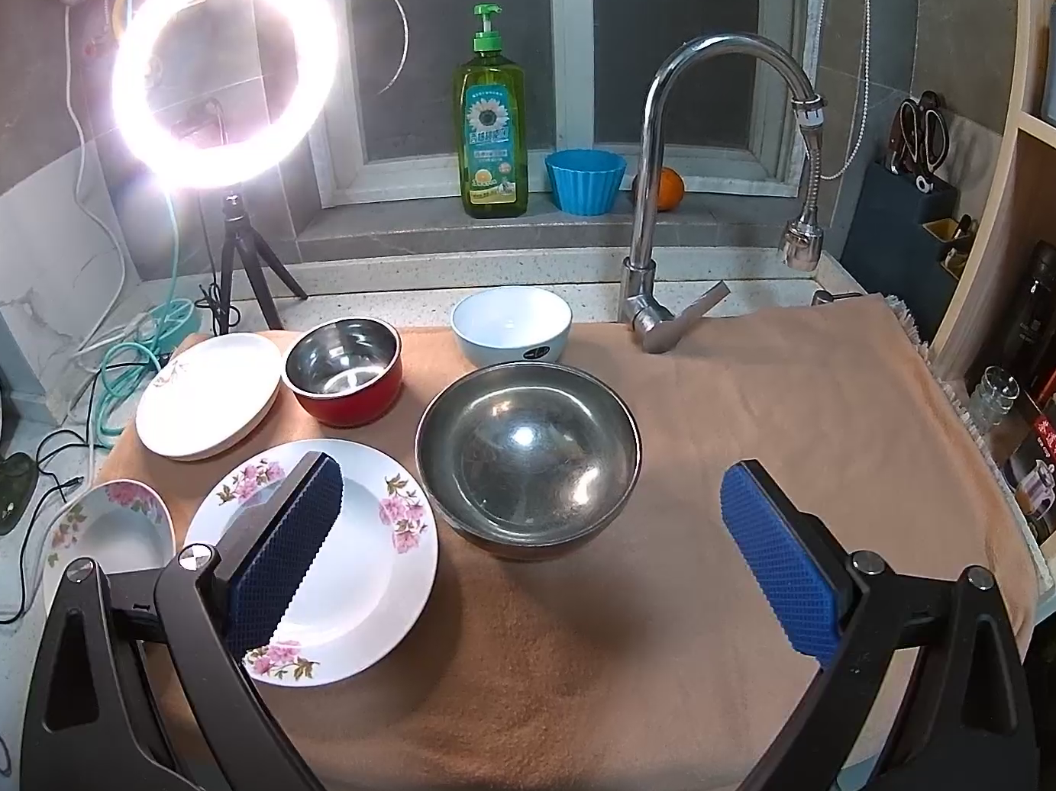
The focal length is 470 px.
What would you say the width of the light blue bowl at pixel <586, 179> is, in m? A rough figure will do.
0.09
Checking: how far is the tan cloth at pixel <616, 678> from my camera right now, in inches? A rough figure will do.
9
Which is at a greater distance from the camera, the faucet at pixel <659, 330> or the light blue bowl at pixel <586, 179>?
light blue bowl
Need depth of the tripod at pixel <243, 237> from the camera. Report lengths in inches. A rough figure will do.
19
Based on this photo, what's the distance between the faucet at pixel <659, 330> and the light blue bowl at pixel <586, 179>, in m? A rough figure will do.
0.24
